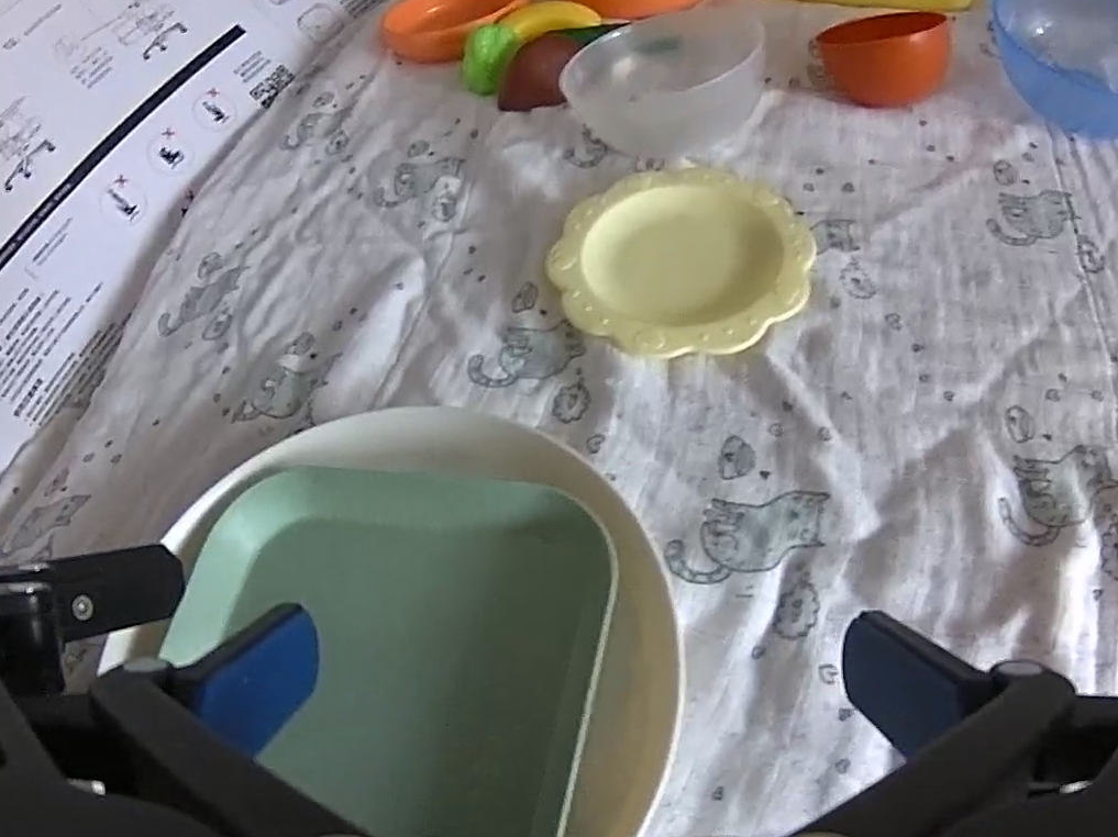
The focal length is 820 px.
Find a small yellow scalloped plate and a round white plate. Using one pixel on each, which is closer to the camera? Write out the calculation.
Small yellow scalloped plate: pixel (685, 261), depth ≈ 30.5 cm
Round white plate: pixel (646, 575), depth ≈ 21.5 cm
Comparison: 21.5 < 30.5
Closer to the camera: round white plate
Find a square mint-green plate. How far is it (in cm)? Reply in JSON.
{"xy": [427, 640], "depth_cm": 23.0}
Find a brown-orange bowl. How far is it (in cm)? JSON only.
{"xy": [883, 58], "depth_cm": 31.1}
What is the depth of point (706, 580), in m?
0.232
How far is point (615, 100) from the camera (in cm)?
32.3
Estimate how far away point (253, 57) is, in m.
0.514
